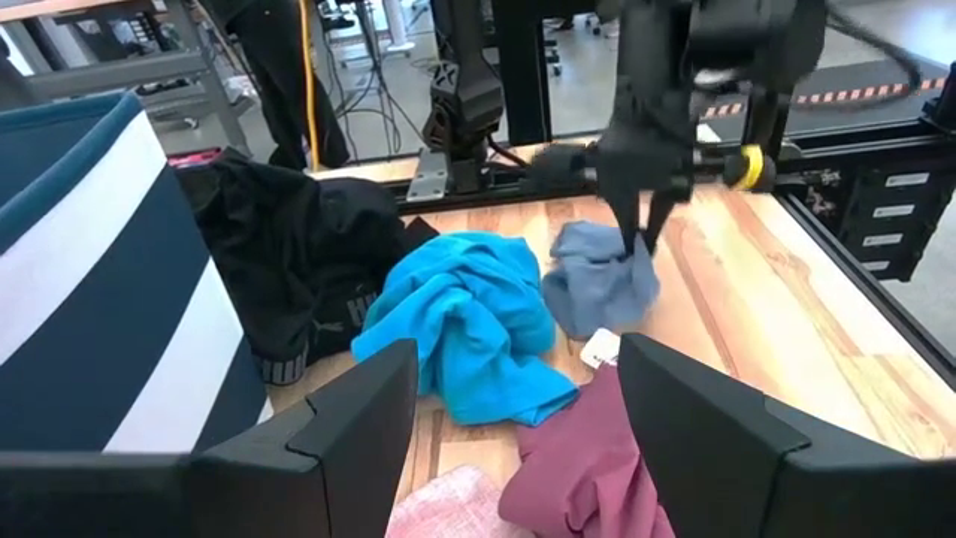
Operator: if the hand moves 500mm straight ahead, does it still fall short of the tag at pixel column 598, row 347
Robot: Nope.
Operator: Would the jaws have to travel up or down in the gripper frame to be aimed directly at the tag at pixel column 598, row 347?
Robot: Move the gripper down.
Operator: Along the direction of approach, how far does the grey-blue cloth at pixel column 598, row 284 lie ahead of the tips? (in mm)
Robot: Roughly 299mm.
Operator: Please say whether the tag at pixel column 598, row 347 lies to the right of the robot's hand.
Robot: Yep.
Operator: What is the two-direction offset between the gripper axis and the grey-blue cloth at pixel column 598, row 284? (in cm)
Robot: You'd move 9.0cm to the right and 9.8cm down.
